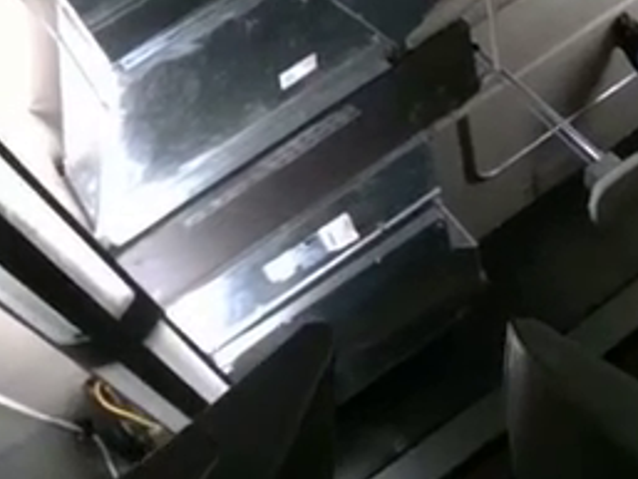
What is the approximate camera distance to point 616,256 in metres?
3.867

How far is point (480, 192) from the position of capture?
3.797m

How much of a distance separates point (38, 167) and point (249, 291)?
812mm

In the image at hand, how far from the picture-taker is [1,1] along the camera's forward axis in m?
1.908

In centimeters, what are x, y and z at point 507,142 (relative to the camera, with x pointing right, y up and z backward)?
(87.4, 44.8, -366.8)

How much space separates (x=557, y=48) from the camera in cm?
334.0

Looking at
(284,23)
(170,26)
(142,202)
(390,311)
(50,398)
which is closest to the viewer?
(170,26)

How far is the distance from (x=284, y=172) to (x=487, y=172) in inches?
62.75

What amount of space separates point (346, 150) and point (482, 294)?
1709mm

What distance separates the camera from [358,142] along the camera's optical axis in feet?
8.170

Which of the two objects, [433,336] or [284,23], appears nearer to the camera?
[284,23]

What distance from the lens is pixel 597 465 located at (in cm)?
7.5

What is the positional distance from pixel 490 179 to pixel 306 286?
1.264 meters

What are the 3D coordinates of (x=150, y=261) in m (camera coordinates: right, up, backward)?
(-0.481, -0.062, -2.342)

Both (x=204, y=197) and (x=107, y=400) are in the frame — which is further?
(x=107, y=400)

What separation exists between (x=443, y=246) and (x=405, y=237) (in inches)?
10.33

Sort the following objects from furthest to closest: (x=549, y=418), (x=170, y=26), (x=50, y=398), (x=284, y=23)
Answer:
1. (x=50, y=398)
2. (x=284, y=23)
3. (x=170, y=26)
4. (x=549, y=418)

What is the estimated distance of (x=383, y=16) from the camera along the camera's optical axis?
1.970 metres

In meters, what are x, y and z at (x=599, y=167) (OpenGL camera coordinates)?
(0.960, 0.246, -2.699)

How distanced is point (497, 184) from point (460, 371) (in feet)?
2.966

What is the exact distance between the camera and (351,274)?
3.062m

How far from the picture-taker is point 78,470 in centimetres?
351.1
